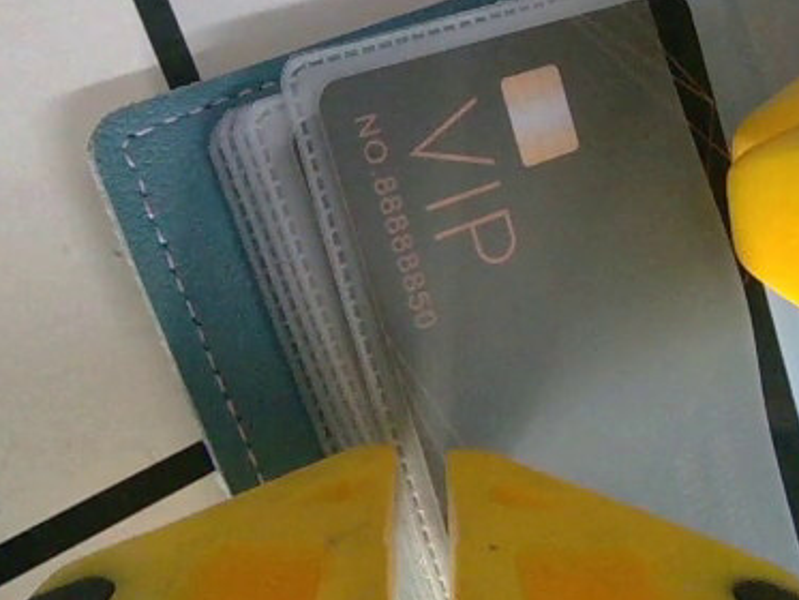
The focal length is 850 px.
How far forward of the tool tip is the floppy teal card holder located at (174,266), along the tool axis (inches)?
0.4
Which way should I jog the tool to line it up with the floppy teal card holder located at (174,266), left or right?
left
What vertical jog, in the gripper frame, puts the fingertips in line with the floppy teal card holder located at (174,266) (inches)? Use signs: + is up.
0.9
